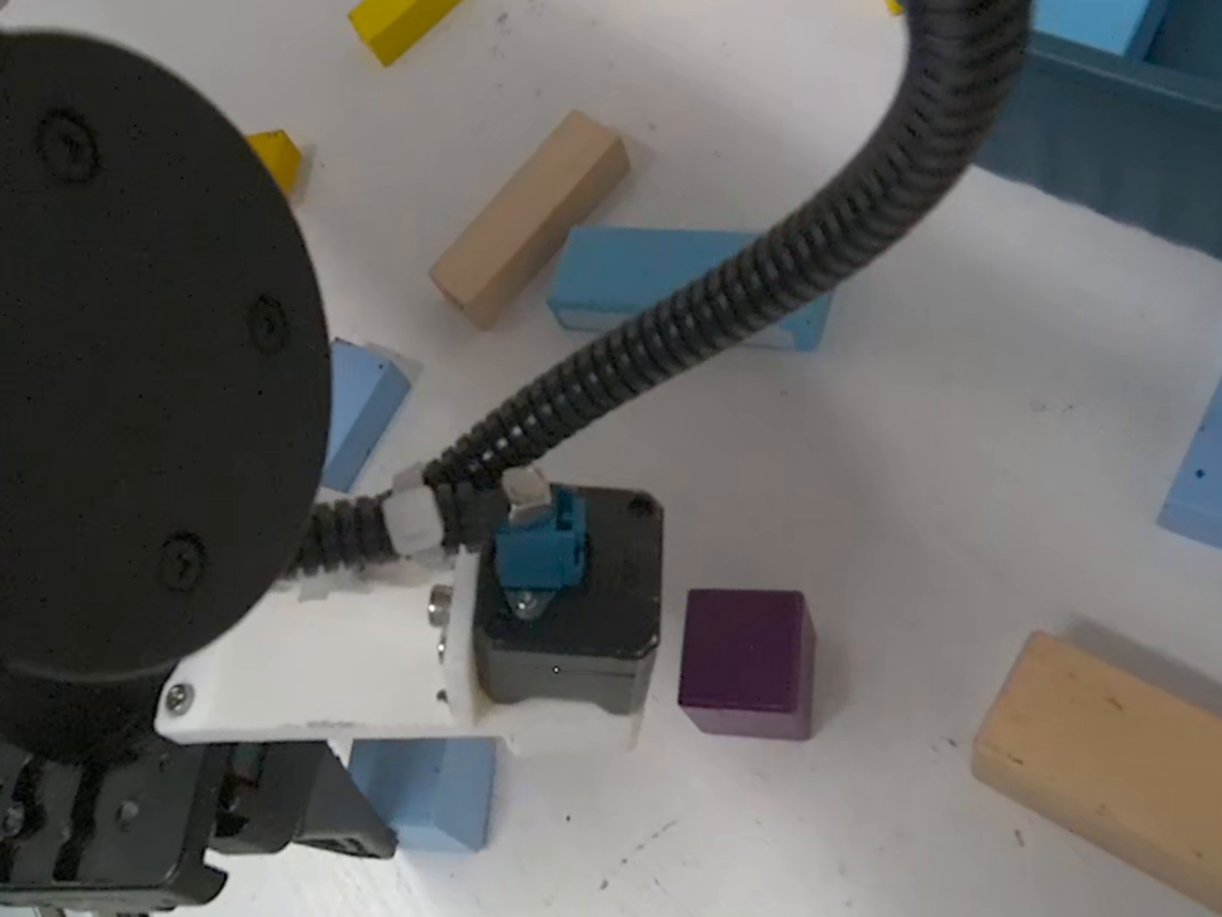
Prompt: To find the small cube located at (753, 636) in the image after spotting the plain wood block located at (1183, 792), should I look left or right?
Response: left

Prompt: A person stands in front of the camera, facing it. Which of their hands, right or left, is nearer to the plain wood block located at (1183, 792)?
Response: left

